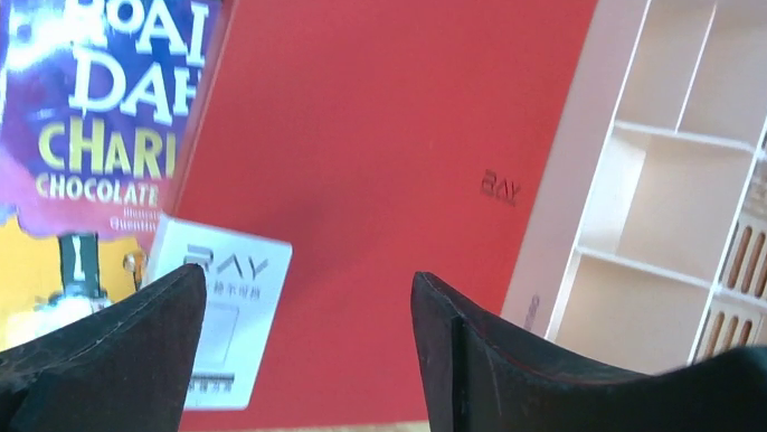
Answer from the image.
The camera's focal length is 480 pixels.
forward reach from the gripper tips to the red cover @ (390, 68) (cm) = 12.3
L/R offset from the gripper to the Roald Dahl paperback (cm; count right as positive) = -8.9
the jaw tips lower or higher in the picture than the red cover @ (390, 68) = lower
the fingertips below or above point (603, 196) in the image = below
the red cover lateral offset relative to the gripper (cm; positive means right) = 3.7
